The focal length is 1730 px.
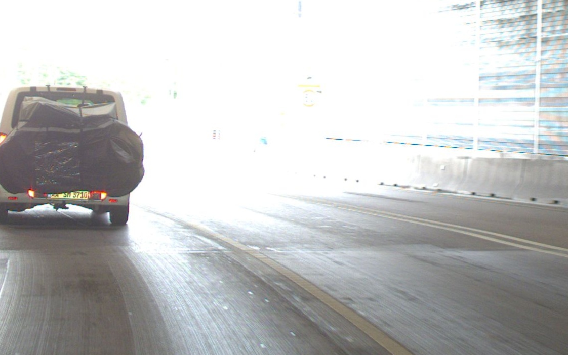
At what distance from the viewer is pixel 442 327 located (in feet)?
40.1

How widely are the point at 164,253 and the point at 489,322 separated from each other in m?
6.66

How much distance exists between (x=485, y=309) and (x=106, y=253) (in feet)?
20.3

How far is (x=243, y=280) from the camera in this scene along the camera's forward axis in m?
15.7

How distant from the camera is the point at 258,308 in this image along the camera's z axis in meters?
13.5

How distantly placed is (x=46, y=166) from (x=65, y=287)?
21.2 ft

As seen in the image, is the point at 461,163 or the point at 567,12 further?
the point at 461,163

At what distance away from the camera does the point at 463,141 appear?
4364 centimetres

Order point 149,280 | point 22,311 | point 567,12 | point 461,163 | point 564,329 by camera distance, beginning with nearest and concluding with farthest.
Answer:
1. point 564,329
2. point 22,311
3. point 149,280
4. point 567,12
5. point 461,163

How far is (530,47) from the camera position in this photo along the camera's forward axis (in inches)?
1539

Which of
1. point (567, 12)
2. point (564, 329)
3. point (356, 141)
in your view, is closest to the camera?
point (564, 329)

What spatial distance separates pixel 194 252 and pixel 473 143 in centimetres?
2487

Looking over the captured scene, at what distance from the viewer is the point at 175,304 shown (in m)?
13.8

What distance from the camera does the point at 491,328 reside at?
12206 millimetres

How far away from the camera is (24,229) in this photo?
21.8 meters

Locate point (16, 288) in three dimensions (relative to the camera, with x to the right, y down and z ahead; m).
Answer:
(-2.29, 0.94, 14.88)

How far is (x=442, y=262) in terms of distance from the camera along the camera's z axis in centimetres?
1771

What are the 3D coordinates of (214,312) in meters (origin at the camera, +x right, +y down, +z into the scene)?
(-0.53, 1.01, 13.14)

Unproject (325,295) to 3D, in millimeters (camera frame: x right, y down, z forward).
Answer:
(347, 977, 14496)

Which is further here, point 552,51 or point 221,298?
point 552,51

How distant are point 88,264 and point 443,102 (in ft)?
95.0

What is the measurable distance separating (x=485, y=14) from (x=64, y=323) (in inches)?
1207

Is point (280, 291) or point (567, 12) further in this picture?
point (567, 12)
